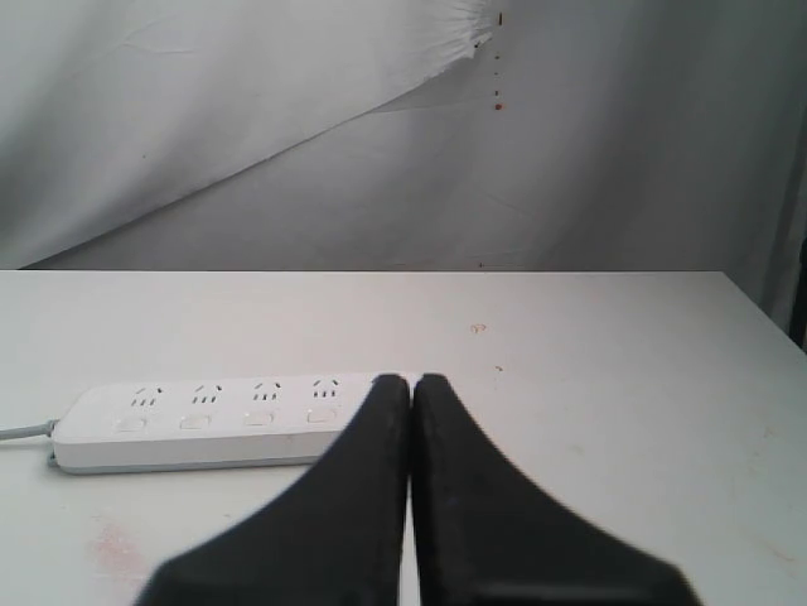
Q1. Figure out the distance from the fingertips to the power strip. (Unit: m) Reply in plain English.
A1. Looks like 0.320 m.

